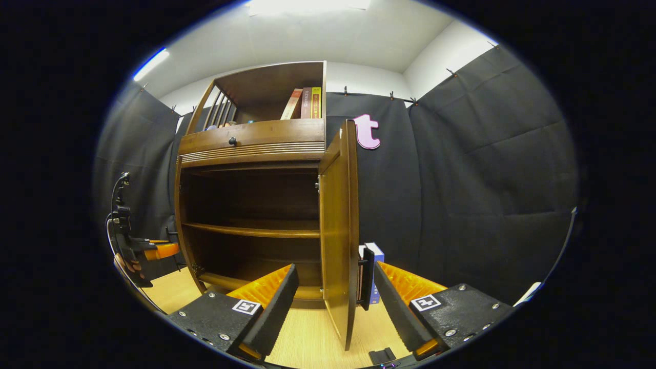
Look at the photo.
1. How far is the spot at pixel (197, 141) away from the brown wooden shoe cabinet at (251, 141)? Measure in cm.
About 23.4 centimetres apart.
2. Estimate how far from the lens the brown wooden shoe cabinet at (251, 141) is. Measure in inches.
Roughly 17.1 inches from the viewpoint.
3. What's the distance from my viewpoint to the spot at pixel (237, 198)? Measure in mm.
Roughly 790 millimetres from the viewpoint.
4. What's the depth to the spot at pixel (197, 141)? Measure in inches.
Approximately 16.4 inches.
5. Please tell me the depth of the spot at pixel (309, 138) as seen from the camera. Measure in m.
The camera is 0.448 metres from the spot at pixel (309, 138).
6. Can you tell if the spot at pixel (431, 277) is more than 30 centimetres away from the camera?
Yes.
